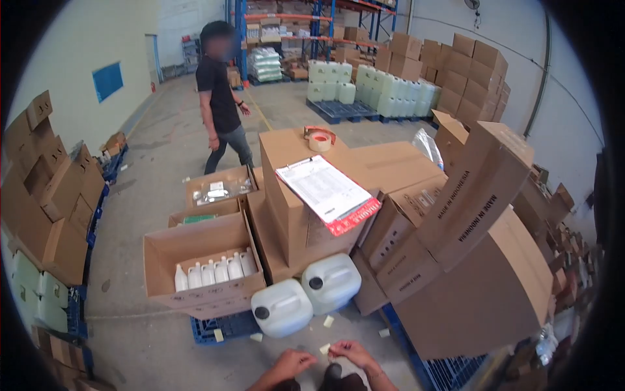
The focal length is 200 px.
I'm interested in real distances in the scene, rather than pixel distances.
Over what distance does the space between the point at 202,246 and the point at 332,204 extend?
2.659 feet

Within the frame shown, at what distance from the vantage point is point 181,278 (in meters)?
0.933

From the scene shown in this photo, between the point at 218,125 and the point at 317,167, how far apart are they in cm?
98.1

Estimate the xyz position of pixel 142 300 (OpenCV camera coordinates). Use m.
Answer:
(-1.614, 1.001, 1.298)

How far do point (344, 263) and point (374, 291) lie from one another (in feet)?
1.561

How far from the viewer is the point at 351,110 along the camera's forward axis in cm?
395.8

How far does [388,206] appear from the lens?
83.7 centimetres

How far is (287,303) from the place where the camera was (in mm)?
834

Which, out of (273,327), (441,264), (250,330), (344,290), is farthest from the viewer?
(250,330)

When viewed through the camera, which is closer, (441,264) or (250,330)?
(441,264)

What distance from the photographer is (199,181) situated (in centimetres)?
161.0

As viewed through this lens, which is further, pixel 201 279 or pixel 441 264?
pixel 201 279

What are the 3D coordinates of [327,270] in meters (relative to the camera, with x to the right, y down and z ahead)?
(0.119, 0.370, 0.995)

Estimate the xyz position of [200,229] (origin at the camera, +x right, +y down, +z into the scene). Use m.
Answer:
(-0.546, 0.158, 0.945)

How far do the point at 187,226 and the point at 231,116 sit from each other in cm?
87.4

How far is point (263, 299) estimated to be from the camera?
0.873m

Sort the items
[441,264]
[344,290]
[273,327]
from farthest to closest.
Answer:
[344,290] → [273,327] → [441,264]

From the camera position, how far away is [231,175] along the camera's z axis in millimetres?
1619

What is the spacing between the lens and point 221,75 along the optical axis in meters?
1.159

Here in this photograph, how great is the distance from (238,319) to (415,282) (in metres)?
1.149

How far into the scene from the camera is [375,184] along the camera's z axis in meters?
0.815

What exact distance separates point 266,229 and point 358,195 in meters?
0.642

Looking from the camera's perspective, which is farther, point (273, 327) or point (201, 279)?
point (201, 279)
